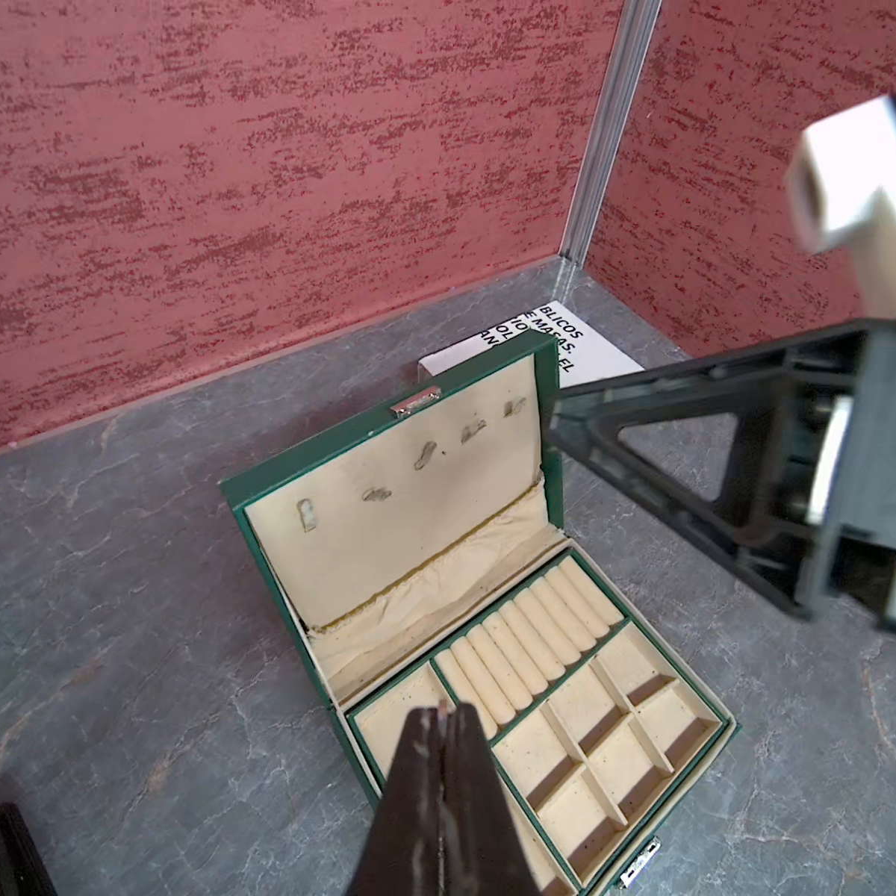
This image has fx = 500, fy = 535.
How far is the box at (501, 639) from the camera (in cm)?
37.1
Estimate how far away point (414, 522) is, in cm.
35.4
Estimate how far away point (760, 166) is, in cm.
59.8
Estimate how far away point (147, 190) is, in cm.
46.0
